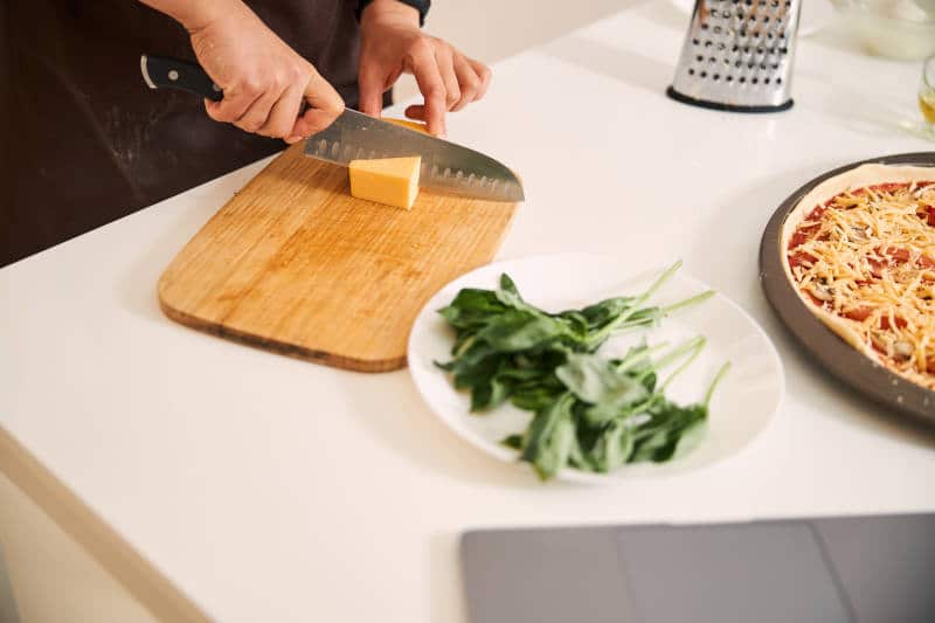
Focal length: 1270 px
Which is larger in absolute terms, the white plate near 595,285 or the knife? The knife
